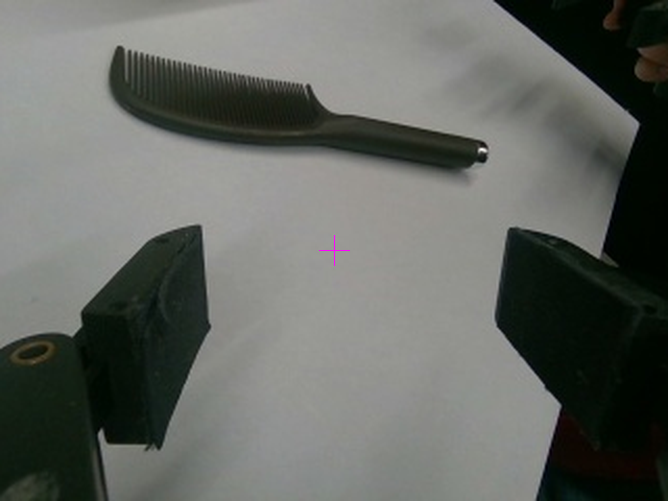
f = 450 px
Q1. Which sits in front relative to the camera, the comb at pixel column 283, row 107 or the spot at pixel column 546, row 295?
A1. the spot at pixel column 546, row 295

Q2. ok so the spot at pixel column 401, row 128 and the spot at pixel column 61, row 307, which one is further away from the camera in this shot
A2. the spot at pixel column 401, row 128

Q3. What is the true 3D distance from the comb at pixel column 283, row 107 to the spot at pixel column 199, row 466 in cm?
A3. 17.9 centimeters

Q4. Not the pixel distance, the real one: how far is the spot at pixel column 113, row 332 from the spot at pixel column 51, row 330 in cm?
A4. 9.3 centimeters

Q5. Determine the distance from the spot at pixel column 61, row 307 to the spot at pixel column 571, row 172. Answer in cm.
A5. 37.8 centimeters

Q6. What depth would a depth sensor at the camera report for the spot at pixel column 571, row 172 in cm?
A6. 38.1 centimeters

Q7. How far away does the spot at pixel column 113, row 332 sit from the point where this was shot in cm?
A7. 6.5 centimeters

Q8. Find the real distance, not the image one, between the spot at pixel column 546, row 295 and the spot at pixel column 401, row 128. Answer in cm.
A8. 19.1 centimeters

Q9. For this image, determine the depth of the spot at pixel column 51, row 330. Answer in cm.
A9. 13.7 centimeters

